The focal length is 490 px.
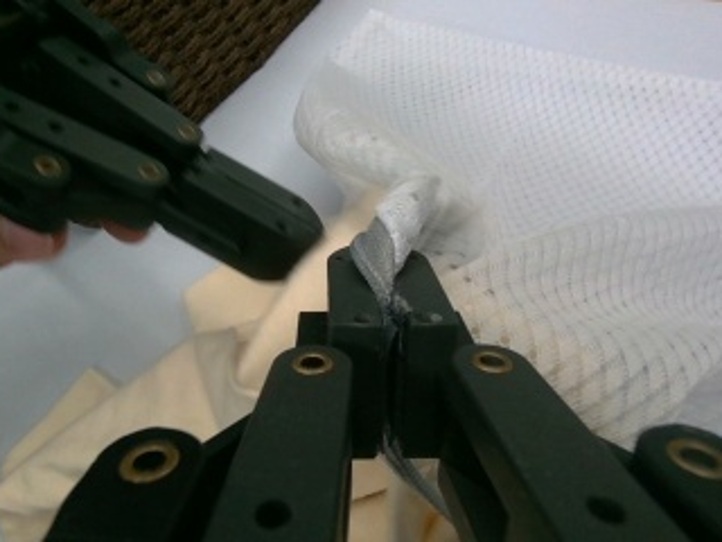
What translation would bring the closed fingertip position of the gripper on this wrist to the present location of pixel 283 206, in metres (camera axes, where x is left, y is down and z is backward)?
(0.027, -0.027, -0.026)

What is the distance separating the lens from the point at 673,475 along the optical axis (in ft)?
0.18

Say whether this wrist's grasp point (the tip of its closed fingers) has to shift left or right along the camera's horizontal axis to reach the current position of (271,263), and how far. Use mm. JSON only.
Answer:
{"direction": "left", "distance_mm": 30}

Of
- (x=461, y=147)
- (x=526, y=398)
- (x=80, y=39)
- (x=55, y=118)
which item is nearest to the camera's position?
(x=526, y=398)

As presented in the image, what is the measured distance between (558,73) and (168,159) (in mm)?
230

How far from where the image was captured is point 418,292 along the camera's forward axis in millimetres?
91

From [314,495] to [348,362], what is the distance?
0.083ft

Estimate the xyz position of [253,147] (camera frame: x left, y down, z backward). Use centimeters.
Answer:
(7.8, -8.9, -35.3)

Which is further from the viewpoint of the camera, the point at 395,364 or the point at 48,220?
the point at 48,220

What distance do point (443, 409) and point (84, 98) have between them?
12.4cm

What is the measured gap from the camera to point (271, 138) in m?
0.35

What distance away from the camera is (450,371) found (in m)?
0.07

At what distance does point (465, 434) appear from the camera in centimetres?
7.3

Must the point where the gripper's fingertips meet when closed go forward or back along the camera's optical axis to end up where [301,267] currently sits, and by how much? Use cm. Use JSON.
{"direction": "forward", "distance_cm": 2.8}

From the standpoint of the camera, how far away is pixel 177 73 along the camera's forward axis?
1.123 ft

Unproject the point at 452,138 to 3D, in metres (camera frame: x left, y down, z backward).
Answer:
(-0.049, -0.071, -0.265)

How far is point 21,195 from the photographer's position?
11.4cm

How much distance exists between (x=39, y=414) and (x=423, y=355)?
295 millimetres

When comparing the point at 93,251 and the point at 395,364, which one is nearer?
the point at 395,364

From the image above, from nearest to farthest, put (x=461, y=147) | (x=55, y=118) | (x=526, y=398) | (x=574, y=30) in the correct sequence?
(x=526, y=398), (x=55, y=118), (x=461, y=147), (x=574, y=30)

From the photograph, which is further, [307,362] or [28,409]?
[28,409]

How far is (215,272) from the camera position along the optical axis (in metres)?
0.30

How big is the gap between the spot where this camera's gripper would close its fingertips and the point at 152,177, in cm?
6.6

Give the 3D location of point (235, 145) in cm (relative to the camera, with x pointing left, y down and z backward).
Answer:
(9.3, -9.3, -36.0)

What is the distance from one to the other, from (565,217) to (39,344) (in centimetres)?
32.6

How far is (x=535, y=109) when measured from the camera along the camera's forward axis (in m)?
0.27

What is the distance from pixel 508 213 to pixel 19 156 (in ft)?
0.68
